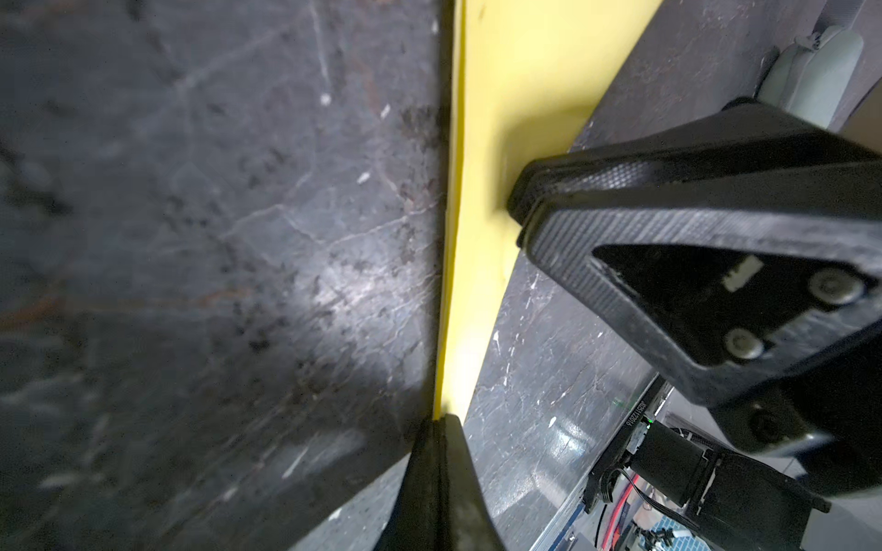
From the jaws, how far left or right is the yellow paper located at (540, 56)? 2.5 cm right
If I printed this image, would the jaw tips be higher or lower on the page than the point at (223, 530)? higher
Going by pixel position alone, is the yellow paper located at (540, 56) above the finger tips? yes
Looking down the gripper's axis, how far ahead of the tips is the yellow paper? about 2.6 cm
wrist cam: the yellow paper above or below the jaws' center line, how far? 9.6 cm up
